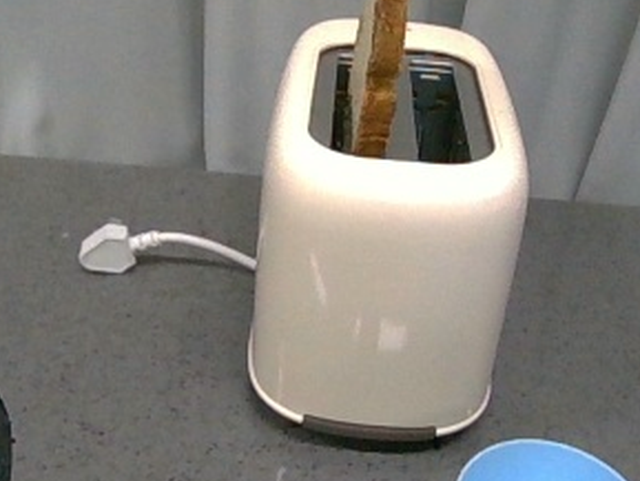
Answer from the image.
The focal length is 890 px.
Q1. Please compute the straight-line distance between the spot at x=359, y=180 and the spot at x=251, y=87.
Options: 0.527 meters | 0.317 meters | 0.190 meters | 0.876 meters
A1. 0.317 meters

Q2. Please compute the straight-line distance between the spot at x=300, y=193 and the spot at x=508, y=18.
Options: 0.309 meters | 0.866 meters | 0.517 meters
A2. 0.309 meters

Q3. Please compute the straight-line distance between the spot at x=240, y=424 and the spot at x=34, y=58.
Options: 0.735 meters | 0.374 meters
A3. 0.374 meters

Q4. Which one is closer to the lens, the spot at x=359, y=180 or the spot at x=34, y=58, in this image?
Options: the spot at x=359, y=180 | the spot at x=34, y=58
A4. the spot at x=359, y=180

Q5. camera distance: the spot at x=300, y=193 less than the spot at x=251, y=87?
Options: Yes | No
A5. Yes

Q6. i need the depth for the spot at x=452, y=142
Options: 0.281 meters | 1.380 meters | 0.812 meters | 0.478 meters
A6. 0.478 meters

